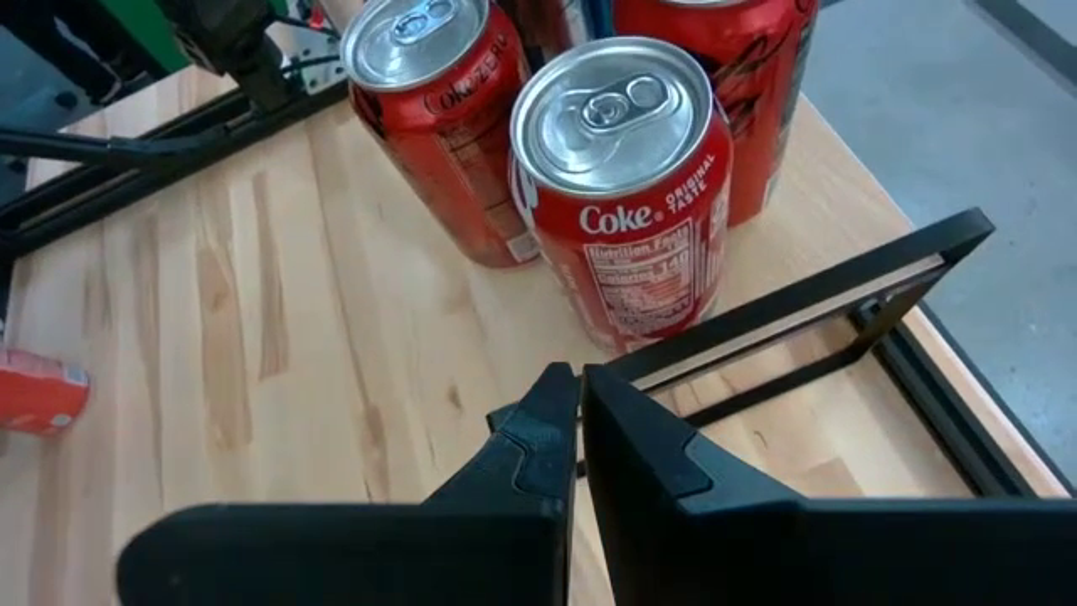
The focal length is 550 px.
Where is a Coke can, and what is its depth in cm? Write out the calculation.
Pixel: (42, 384)
Endpoints: (35, 433), (46, 359)
Size in the image = sqrt((46 - 35)^2 + (433 - 359)^2) = 75 px
Real size ≈ 6.6 cm
Depth = focal length * real size / size in the image = 550 * 6.6 / 75 = 48.4 cm
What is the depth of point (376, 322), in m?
0.46
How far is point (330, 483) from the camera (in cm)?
41.2
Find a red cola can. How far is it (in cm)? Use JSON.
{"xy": [746, 36], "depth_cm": 16.1}
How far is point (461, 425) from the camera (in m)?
0.41
